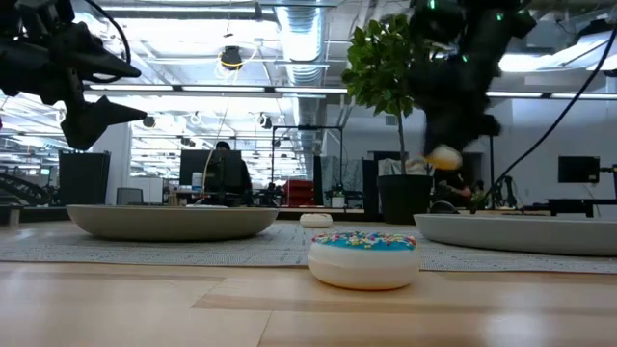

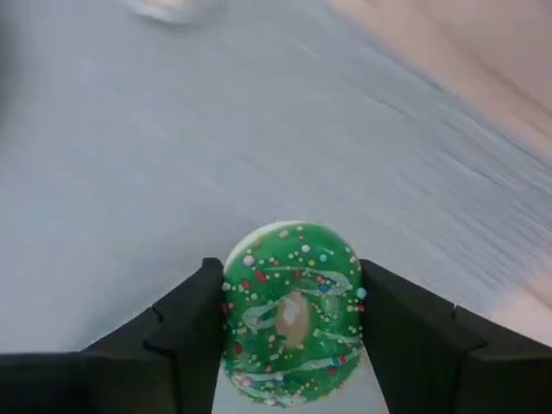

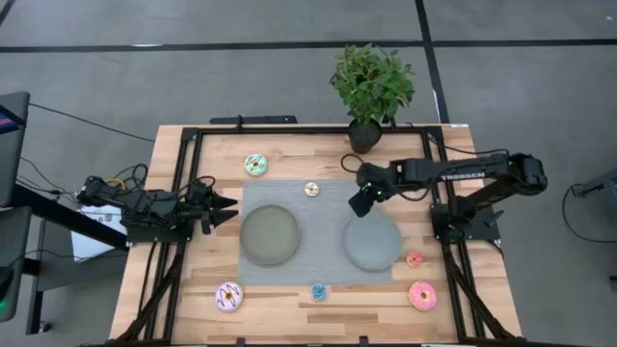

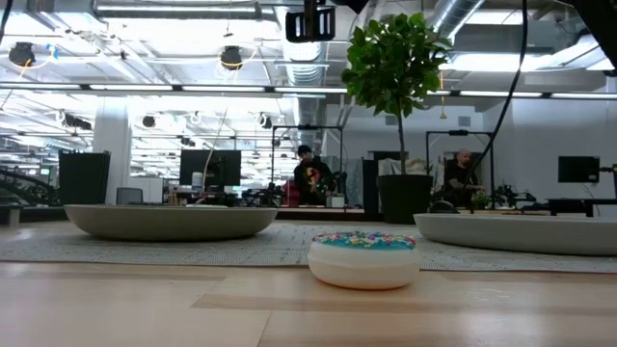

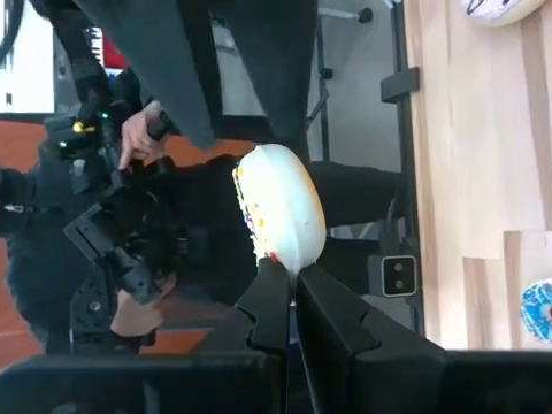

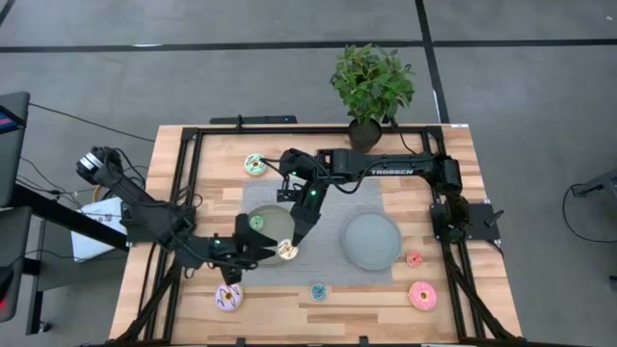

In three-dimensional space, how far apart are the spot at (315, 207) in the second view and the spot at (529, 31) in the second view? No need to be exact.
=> 138 mm.
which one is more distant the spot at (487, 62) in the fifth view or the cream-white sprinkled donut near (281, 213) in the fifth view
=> The spot at (487, 62) in the fifth view.
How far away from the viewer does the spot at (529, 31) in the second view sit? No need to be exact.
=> 193 mm.
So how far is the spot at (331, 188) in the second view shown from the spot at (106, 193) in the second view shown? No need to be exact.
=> 138 mm.
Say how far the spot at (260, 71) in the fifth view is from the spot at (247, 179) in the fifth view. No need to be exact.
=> 54 mm.
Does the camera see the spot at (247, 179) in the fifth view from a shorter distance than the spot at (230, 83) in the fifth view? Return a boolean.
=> True
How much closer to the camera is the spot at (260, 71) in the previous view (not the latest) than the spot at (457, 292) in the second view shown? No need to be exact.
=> 59 mm.
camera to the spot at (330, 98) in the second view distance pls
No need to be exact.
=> 208 mm.
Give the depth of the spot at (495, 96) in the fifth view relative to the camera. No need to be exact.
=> 341 mm.
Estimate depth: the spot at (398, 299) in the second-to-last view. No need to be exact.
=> 445 mm.
